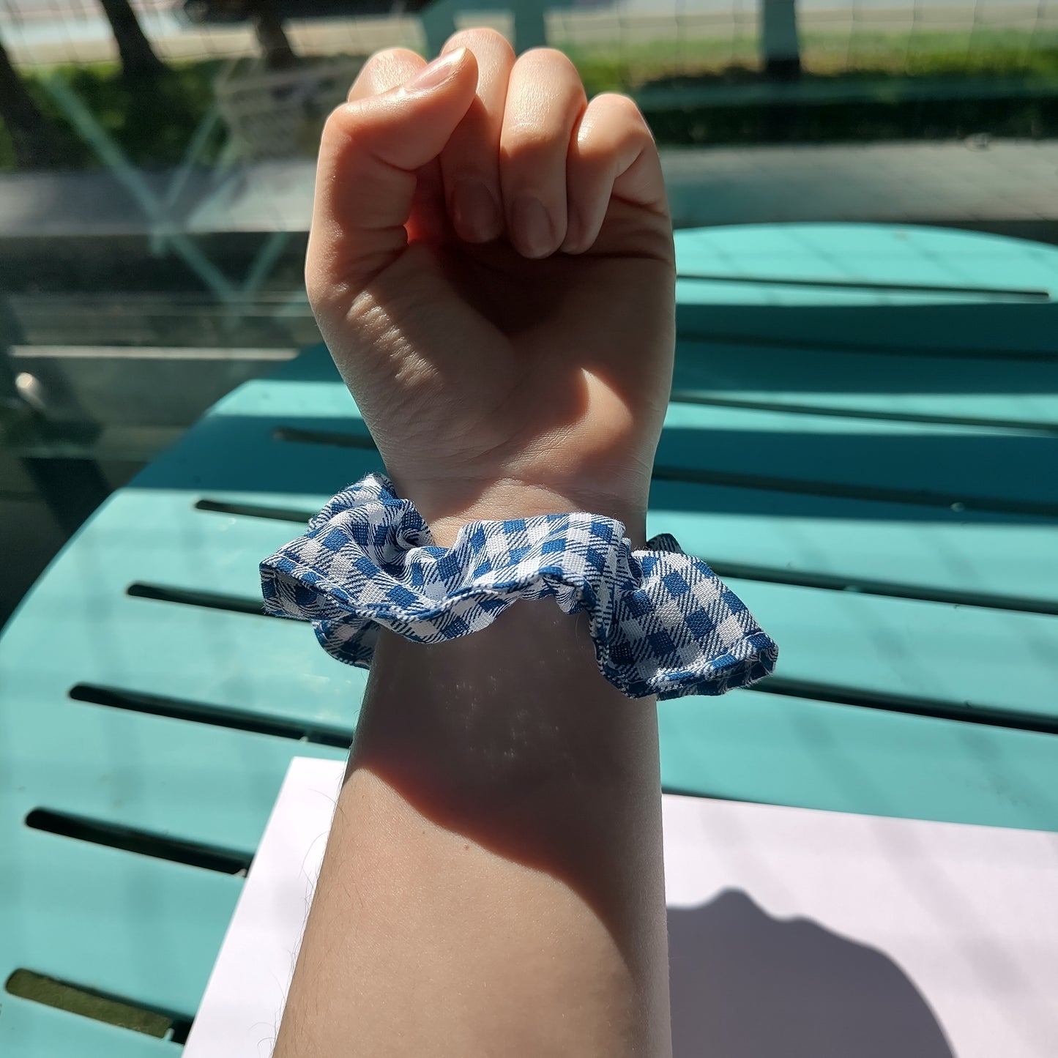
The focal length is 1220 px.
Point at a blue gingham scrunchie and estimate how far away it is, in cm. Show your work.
Pixel: (506, 567)
Endpoints: (273, 554), (777, 648)
Span in the image = sqrt((777 - 273)^2 + (648 - 554)^2) = 513 px
Physical span ≈ 11.3 cm
Depth = focal length * physical span / span in the image = 1220 * 11.3 / 513 = 26.9 cm
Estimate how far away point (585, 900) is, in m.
0.245
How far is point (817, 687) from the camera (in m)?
0.374
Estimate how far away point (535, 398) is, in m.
0.304
